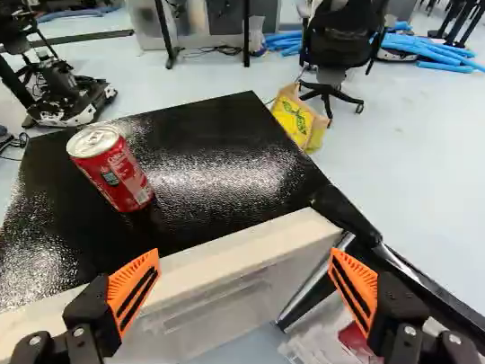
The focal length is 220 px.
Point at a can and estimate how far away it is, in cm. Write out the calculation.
Location: (114, 169)
Opposite edges: (93, 182), (132, 155)
Apparent size = sqrt((132 - 93)^2 + (182 - 155)^2) = 47 px
Real size: about 5.3 cm
Depth = focal length * real size / apparent size = 220 * 5.3 / 47 = 24.8 cm
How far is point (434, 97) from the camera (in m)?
2.01
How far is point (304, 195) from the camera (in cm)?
31.7
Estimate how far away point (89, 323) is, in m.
0.11
